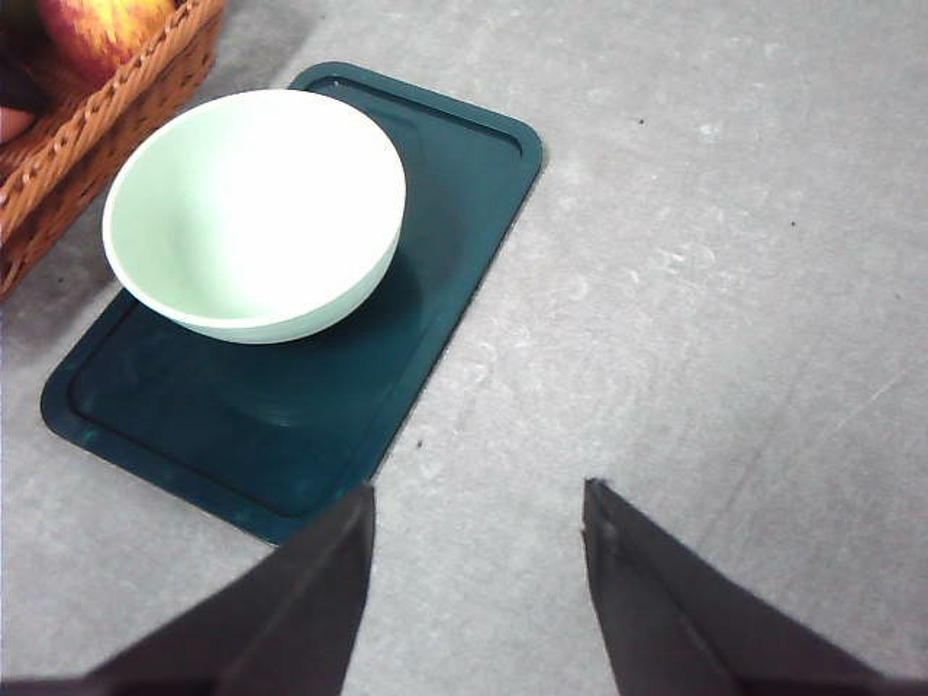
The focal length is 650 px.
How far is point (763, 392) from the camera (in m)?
0.322
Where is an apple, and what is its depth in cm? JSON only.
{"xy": [97, 35], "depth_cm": 34.6}
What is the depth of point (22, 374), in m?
0.327
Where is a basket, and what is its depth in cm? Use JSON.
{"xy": [68, 155], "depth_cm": 31.3}
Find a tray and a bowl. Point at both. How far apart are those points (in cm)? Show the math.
Tray: pixel (258, 434), depth ≈ 31.0 cm
Bowl: pixel (253, 216), depth ≈ 34.3 cm
Difference in the image plane ≈ 11.0 cm
Depth difference = 34.3 - 31.0 = 3.3 cm
Distance = √(difference in the image plane² + depth difference²) = √(11.0² + 3.3²) = 11.5 cm
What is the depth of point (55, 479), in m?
0.303
